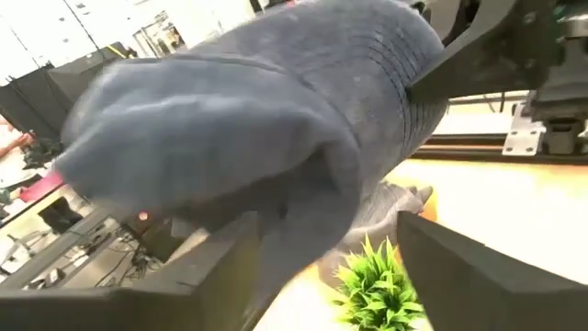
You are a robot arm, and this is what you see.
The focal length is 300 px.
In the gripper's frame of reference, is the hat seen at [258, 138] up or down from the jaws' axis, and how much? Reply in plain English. For the arm to point straight at the hat seen at [258, 138], its up/down shift in the end effector's frame is 2.6 cm up.
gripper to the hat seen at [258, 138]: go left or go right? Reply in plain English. The side of the gripper that the hat seen at [258, 138] is on is the left.
